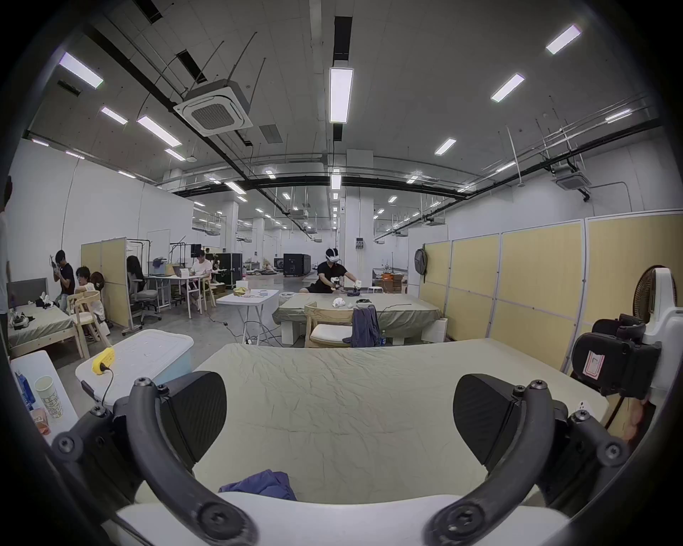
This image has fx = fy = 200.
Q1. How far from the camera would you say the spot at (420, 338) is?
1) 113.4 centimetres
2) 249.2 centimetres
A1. 2

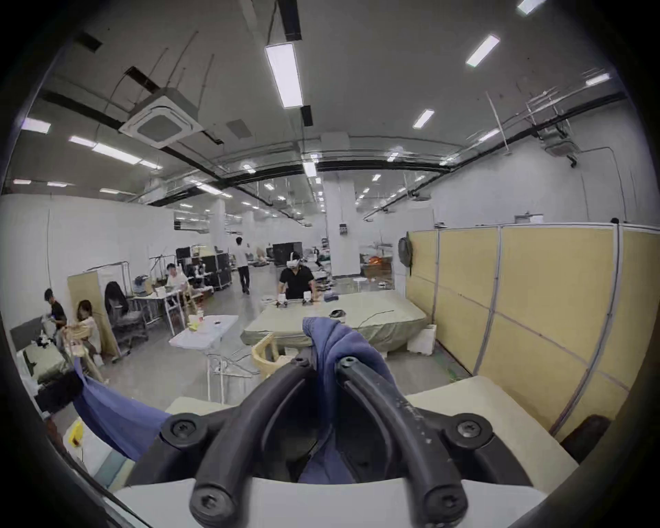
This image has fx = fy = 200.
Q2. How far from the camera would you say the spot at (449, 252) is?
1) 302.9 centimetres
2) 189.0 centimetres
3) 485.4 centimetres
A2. 2

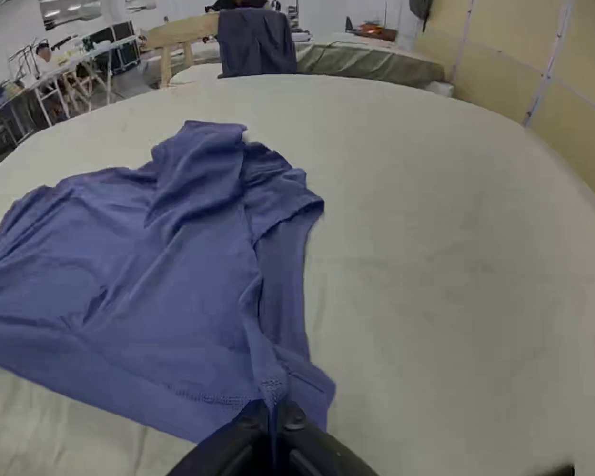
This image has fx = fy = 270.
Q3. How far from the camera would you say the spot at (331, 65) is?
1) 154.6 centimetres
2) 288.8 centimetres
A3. 1

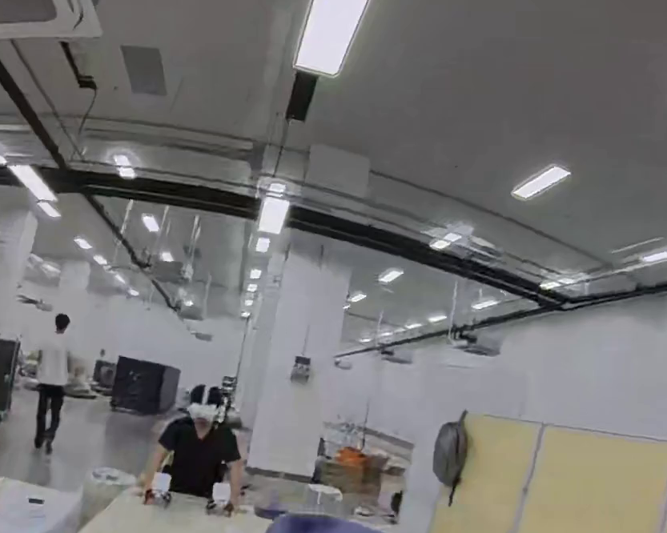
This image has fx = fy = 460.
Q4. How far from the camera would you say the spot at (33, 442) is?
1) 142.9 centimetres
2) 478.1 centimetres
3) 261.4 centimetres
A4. 2

